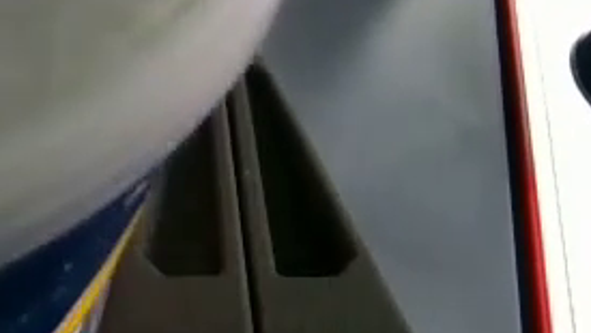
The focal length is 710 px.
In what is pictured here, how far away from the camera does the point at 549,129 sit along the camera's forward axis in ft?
1.10

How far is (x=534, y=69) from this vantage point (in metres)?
0.36

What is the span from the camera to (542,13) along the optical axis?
15.17 inches

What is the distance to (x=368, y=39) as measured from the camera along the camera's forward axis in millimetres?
329

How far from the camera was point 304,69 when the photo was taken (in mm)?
307

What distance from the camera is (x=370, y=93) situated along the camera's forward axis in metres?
0.31

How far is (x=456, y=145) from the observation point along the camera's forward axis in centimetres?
31.1

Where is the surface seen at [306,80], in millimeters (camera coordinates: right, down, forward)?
(4, -36, 304)

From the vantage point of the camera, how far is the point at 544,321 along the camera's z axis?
28.0 cm

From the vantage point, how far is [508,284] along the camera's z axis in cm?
28.2
